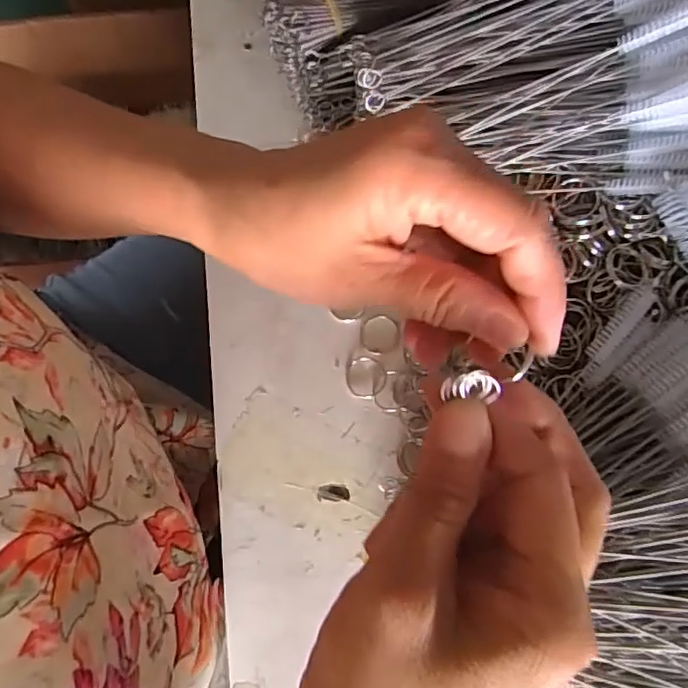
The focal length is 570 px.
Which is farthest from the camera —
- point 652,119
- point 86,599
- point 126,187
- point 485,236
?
point 652,119

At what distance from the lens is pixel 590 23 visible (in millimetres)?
303

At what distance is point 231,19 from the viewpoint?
1.211 feet

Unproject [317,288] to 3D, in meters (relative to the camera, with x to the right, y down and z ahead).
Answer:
(-0.009, -0.018, 0.186)

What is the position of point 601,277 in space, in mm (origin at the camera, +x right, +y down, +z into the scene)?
(142, -37, 314)

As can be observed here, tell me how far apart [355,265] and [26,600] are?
0.473 feet

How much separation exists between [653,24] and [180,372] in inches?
14.68

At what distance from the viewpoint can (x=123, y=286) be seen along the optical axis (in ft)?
1.502

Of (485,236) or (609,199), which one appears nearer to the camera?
(485,236)

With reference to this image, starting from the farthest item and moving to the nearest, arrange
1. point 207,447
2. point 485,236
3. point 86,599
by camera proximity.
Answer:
point 207,447 → point 86,599 → point 485,236

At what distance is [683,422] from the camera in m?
0.269

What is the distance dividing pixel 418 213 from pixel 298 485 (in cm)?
21.2

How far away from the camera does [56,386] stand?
0.214m

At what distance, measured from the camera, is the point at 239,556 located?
32.4 cm

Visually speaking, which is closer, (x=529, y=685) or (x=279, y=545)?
(x=529, y=685)

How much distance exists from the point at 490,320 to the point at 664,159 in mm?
199

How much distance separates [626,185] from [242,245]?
0.226m

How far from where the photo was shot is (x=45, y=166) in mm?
227

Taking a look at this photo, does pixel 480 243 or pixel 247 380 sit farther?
pixel 247 380

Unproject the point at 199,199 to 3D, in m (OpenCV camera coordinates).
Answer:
(-0.050, -0.050, 0.196)

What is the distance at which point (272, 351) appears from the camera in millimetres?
347

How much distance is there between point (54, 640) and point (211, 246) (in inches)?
5.33

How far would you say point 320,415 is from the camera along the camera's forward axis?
33.9 centimetres
